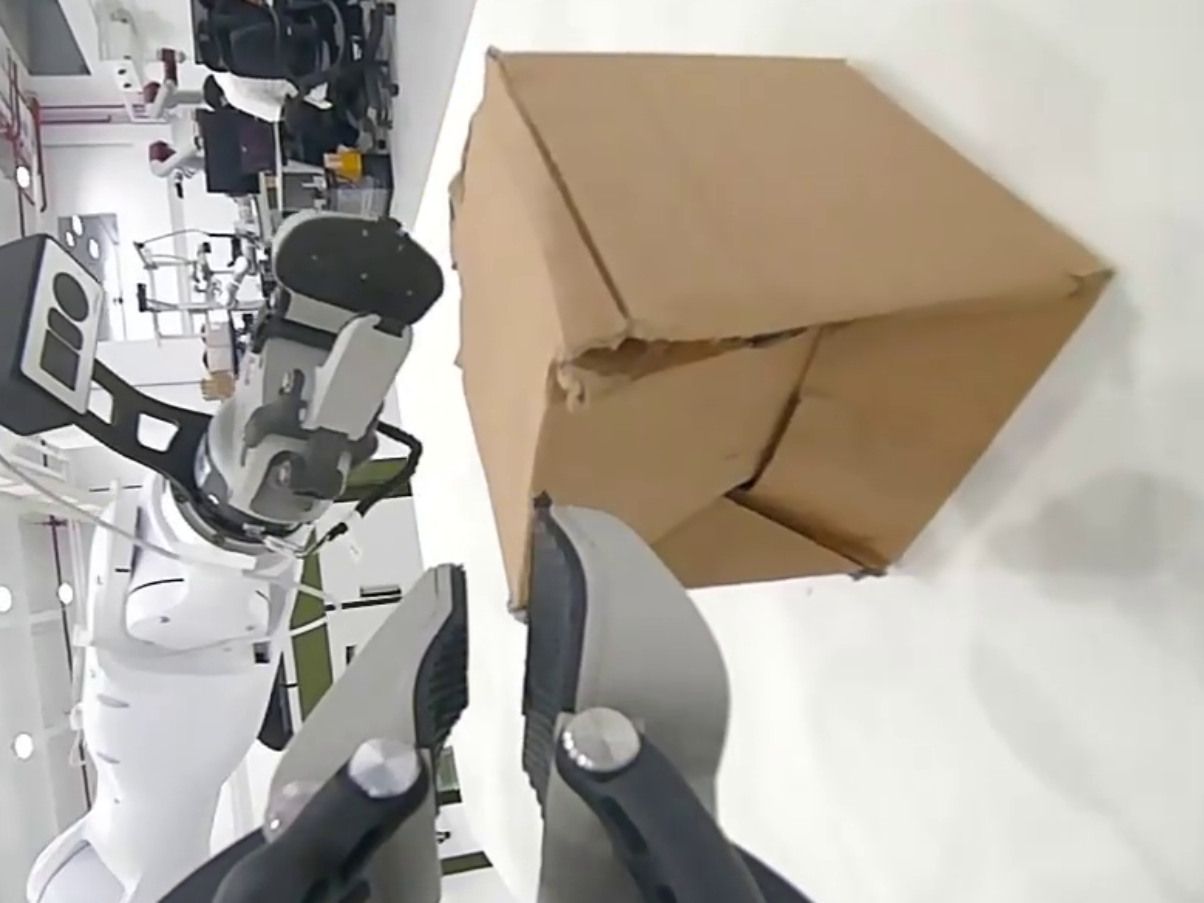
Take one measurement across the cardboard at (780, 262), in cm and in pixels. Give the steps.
Real span ≈ 10.3 cm
Edges: (769, 59), (799, 575)
Span in pixels = √((799 − 769)² + (575 − 59)²) = 517 px
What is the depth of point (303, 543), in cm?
34.2
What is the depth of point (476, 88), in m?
0.415
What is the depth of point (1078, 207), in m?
0.109
